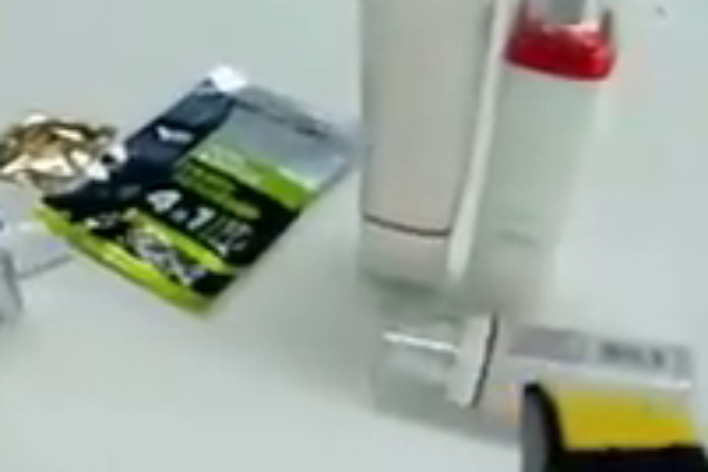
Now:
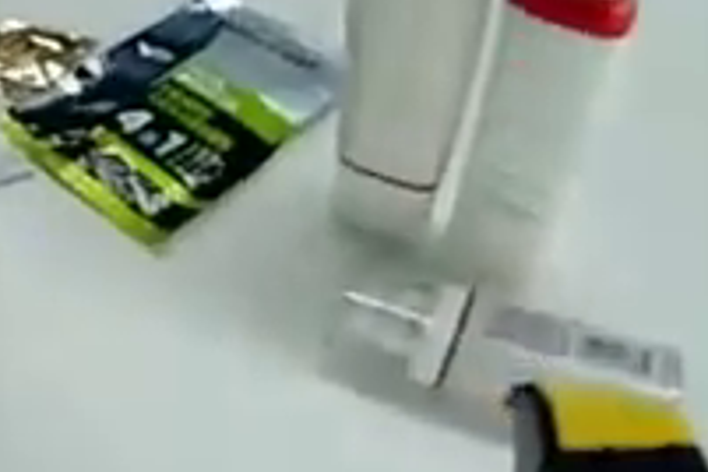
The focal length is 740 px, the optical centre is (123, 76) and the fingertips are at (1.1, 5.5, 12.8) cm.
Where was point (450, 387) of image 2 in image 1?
[485, 406]
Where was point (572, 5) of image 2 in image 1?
[559, 55]
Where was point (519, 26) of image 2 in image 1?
[514, 79]
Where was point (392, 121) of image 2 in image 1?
[408, 177]
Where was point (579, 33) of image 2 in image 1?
[567, 79]
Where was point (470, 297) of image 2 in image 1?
[493, 324]
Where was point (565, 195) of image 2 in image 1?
[564, 221]
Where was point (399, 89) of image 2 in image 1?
[412, 149]
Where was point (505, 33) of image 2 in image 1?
[502, 87]
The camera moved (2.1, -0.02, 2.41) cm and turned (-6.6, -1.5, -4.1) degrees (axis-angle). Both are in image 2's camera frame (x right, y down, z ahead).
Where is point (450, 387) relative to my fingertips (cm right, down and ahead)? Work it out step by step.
Match in image 1: (485, 406)
Lens distortion: too large to triangulate
Depth by eye ≈ 20.5 cm
Right of the camera ≈ 10.5 cm
Down from the camera ≈ 9.9 cm
Offset = (right, down, depth) - fingertips = (10.5, 9.9, 20.5) - (1.1, 5.5, 12.8) = (9.4, 4.4, 7.7) cm
Would the fingertips close on that exact spot? no
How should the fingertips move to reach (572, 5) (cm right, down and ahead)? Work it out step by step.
Match in image 1: (559, 55)
Lens distortion: too large to triangulate
Depth by eye ≈ 16.7 cm
Right of the camera ≈ 11.7 cm
Down from the camera ≈ -1.9 cm
Offset = (right, down, depth) - fingertips = (11.7, -1.9, 16.7) - (1.1, 5.5, 12.8) = (10.6, -7.4, 3.9) cm
Would the fingertips close on that exact spot? no
